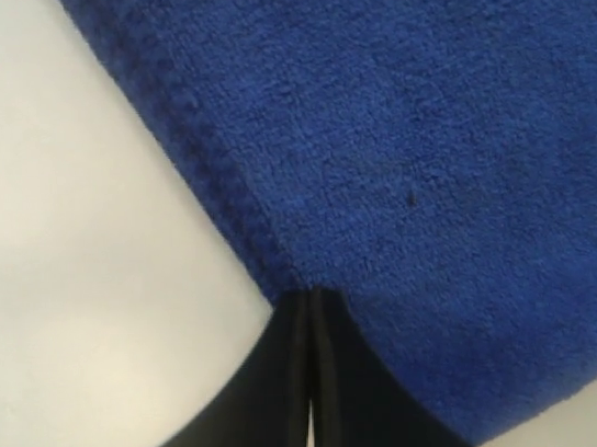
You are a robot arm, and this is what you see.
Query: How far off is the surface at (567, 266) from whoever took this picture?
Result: 0.128 meters
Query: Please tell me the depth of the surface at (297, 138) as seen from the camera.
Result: 0.113 meters
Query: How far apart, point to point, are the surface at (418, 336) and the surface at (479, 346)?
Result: 0.015 meters
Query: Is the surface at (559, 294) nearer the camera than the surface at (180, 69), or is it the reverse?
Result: the surface at (180, 69)
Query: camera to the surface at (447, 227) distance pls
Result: 0.122 meters
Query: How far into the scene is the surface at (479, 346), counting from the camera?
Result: 0.129 meters
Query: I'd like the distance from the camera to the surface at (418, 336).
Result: 0.127 meters
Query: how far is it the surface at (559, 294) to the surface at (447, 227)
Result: 0.033 meters
